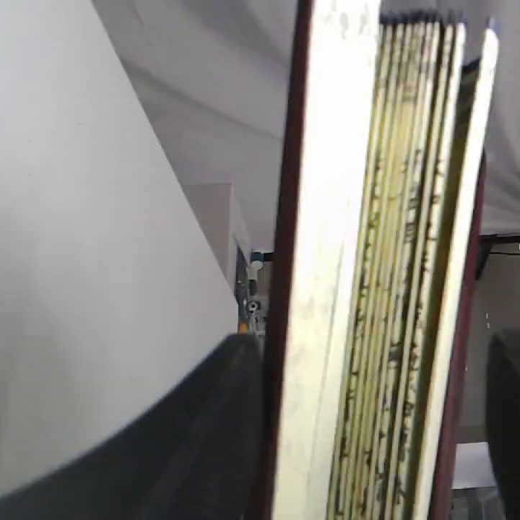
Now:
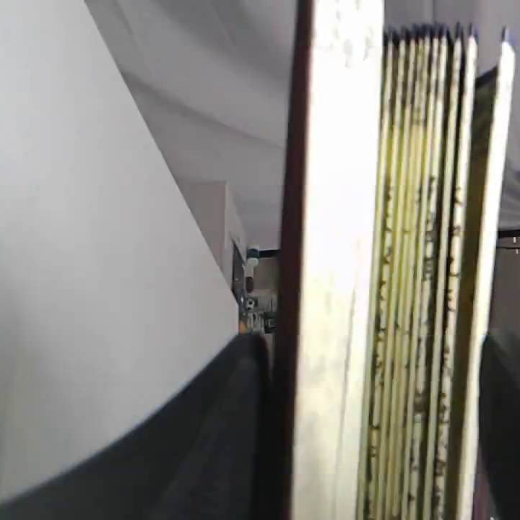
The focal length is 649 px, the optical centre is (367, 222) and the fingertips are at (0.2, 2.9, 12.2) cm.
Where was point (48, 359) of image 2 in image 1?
[50, 351]
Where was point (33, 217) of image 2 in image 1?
[37, 211]
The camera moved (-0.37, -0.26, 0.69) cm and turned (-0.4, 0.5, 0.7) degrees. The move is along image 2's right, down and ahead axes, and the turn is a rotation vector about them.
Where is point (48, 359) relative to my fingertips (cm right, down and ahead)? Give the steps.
Same point in image 1: (50, 351)
Lens distortion: small
Corrected for the turn = (50, 351) rotated by (0.4, -0.5, -0.7) degrees = (45, 351)
Shift in y = 351 − 359 = -8 px, too small to triangulate
Depth ≈ 29.0 cm
Right of the camera ≈ -14.1 cm
Down from the camera ≈ 6.1 cm
From the fingertips = (right, down, depth) − fingertips = (-14.1, 6.1, 29.0) − (0.2, 2.9, 12.2) = (-14.3, 3.2, 16.8) cm
Would closing now pinch that exact spot? no
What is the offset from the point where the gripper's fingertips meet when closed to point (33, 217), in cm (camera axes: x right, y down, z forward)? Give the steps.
Same point in image 1: (37, 211)
Lens distortion: small
Corrected for the turn = (37, 211) rotated by (0.4, -0.5, -0.7) degrees = (30, 210)
Shift in y = 210 − 217 = -7 px, too small to triangulate
Depth ≈ 28.2 cm
Right of the camera = (x − centre x) × depth / focal length = (33 − 367) × 28.2 / 649 = -14.5 cm
Down from the camera = (y − centre y) × depth / focal length = (217 − 222) × 28.2 / 649 = -0.2 cm
From the fingertips = (right, down, depth) − fingertips = (-14.5, -0.2, 28.2) − (0.2, 2.9, 12.2) = (-14.7, -3.1, 16.0) cm
Would closing now pinch that exact spot? no
